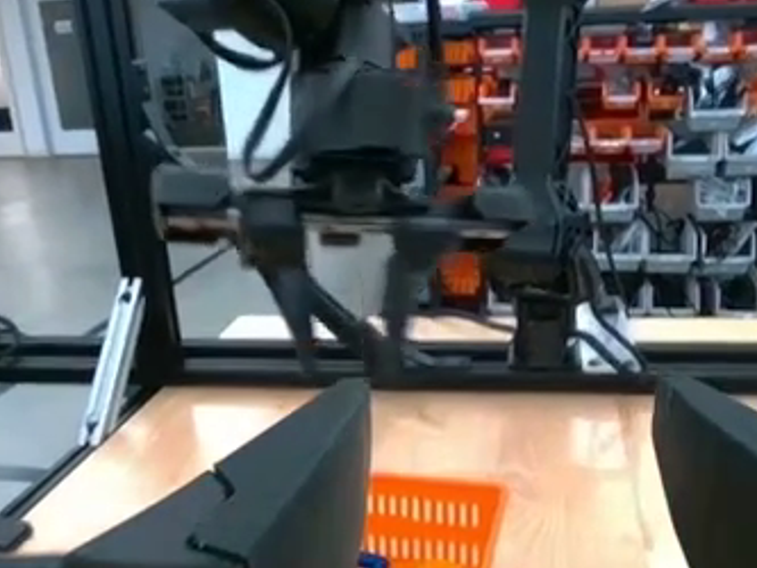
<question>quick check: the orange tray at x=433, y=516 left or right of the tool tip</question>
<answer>Hmm, left.</answer>
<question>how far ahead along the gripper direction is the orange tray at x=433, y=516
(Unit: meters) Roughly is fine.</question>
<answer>Roughly 0.26 meters ahead of the tips.</answer>
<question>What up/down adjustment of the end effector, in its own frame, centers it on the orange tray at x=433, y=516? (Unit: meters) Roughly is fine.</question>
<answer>It's 0.22 meters down.</answer>
